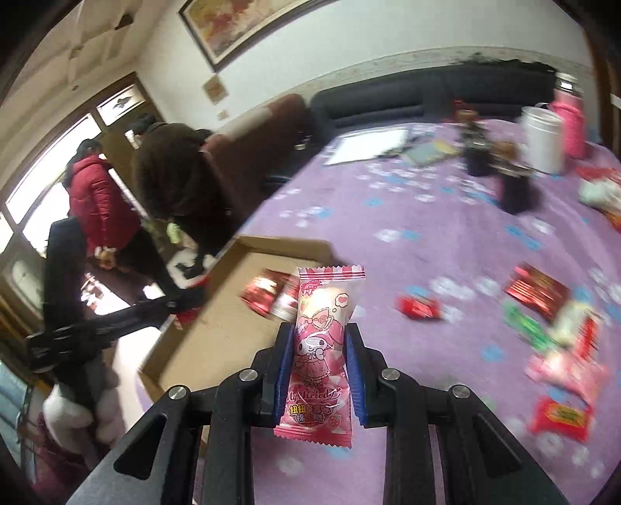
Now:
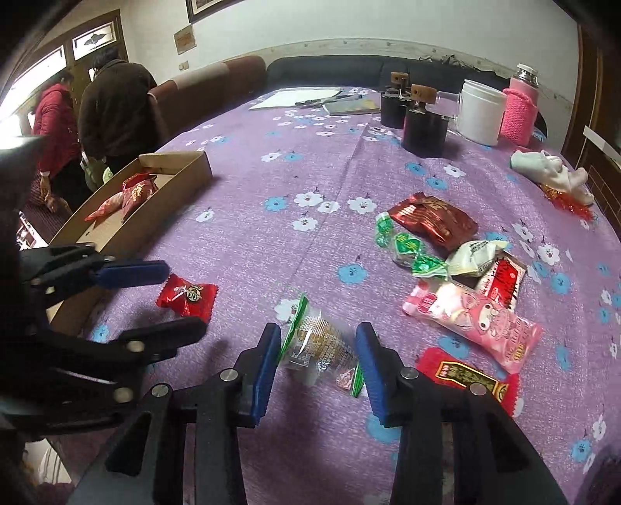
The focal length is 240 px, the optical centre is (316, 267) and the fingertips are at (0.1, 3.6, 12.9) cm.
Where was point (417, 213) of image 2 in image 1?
[529, 291]
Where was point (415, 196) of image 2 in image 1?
[523, 269]
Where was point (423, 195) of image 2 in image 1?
[528, 265]
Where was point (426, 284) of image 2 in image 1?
[542, 356]
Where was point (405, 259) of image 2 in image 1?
[529, 337]
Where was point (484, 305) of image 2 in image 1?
[575, 362]
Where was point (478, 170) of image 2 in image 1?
[559, 217]
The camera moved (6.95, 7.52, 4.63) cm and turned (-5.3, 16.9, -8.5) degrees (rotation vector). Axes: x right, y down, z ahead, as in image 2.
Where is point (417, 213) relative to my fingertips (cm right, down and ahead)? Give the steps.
In image 1: (529, 291)
Lens distortion: too large to triangulate
Depth: about 17.6 cm
Right of the camera: about 8.0 cm
Down from the camera: about -4.3 cm
Offset = (right, down, depth) - fingertips = (8.0, -4.3, 17.6) - (0.1, 3.6, 12.9) = (7.9, -7.9, 4.7) cm
Between the fingers? no
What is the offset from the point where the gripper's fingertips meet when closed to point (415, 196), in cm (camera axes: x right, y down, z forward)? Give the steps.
In image 1: (523, 269)
Lens distortion: too large to triangulate
Depth: about 19.5 cm
Right of the camera: about 8.9 cm
Down from the camera: about -6.4 cm
Offset = (right, down, depth) - fingertips = (8.9, -6.4, 19.5) - (0.1, 3.6, 12.9) = (8.8, -10.0, 6.6) cm
Between the fingers? no
